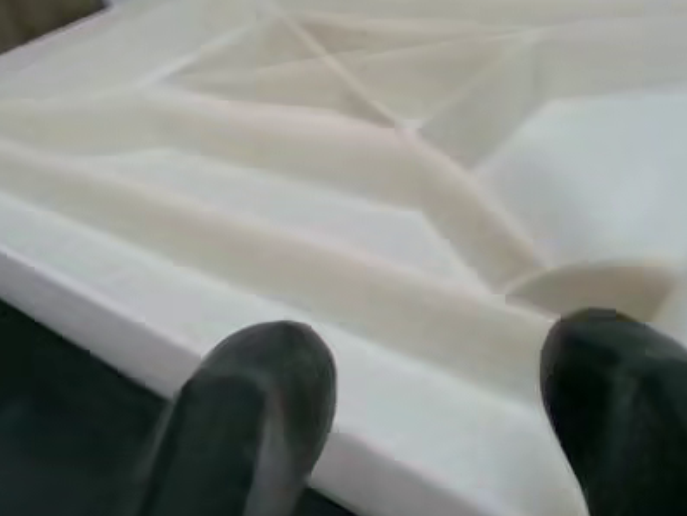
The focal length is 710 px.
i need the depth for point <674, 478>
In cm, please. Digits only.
6.3
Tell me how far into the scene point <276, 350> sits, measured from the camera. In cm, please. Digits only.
8.6
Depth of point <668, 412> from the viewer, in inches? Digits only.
2.6
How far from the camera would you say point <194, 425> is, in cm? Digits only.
6.8
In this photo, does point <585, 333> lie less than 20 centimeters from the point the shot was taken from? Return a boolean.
true
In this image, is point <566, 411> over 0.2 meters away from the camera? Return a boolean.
false
